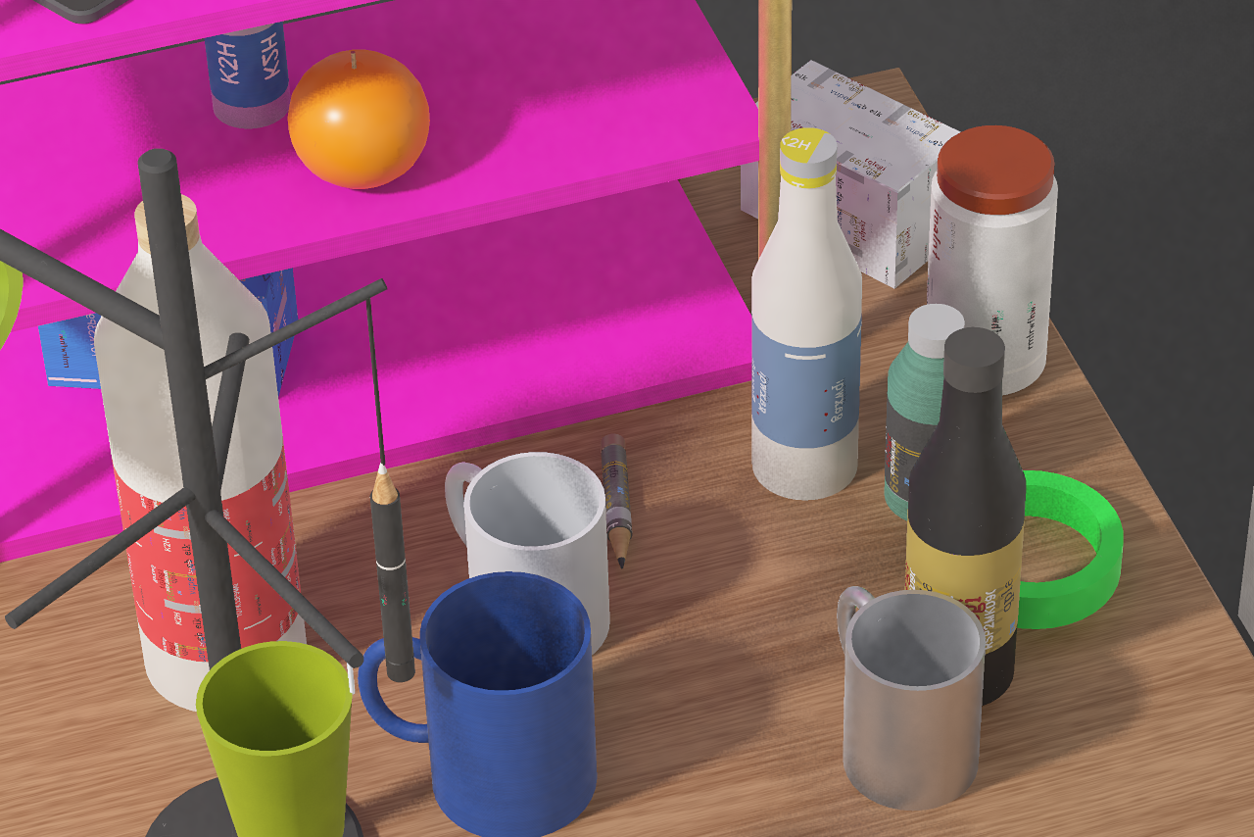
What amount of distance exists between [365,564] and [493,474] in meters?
0.118

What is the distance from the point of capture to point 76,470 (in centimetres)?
216.2

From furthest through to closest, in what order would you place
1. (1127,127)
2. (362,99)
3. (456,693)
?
(1127,127) > (362,99) > (456,693)

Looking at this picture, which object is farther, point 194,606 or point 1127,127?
point 1127,127

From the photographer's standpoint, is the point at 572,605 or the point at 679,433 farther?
the point at 679,433

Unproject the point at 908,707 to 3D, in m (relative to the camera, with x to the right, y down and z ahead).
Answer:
(0.142, 0.145, 1.927)

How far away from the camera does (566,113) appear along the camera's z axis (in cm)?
212.8

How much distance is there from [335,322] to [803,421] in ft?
1.011

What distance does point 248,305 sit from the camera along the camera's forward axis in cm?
190.4

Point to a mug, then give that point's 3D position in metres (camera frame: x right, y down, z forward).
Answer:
[506, 735], at (-0.060, 0.159, 1.917)

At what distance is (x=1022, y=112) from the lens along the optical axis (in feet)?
11.089

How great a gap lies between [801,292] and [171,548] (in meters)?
0.365

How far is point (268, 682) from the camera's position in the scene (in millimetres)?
1717

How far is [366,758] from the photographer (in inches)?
79.37

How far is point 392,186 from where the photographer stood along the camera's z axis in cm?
208.4

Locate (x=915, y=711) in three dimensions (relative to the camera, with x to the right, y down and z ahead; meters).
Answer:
(0.145, 0.147, 1.929)

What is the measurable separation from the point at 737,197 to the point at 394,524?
59.5 centimetres

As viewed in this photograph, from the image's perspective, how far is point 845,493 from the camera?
7.068 ft
